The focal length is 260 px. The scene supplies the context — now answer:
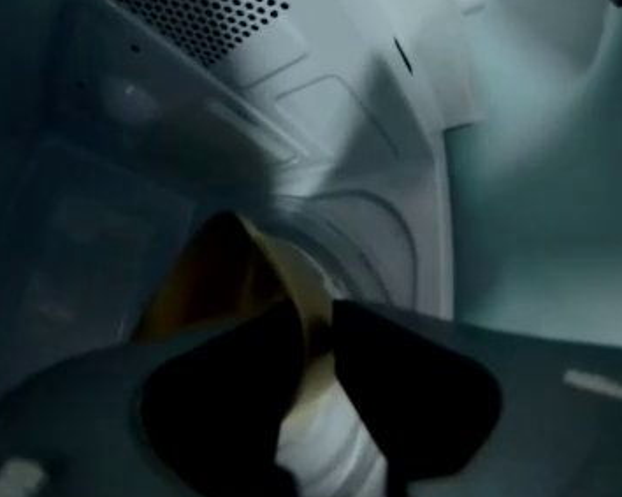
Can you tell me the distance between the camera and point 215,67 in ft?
0.29

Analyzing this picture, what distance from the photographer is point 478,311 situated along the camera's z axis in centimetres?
14.8

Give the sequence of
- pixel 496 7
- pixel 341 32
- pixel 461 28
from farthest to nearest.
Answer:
pixel 496 7, pixel 461 28, pixel 341 32

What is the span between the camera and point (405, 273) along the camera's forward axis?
140 millimetres

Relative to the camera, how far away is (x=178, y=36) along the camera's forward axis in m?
0.07

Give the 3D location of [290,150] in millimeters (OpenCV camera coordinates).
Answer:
(-12, -58, 150)

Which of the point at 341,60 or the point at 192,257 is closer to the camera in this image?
the point at 341,60

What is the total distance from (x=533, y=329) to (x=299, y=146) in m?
0.17

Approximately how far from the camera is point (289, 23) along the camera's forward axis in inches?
2.75

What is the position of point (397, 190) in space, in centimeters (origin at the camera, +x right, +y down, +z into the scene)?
(5.1, -3.2, 14.7)

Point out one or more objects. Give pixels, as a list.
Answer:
- container (231, 273)

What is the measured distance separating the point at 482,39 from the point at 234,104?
0.23 meters

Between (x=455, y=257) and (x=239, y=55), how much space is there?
0.17m

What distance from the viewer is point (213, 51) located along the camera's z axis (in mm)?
81

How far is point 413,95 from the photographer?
11.7cm

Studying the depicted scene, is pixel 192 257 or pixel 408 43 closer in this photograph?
pixel 408 43

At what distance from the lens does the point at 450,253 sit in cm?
15.3

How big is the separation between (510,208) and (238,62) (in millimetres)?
175
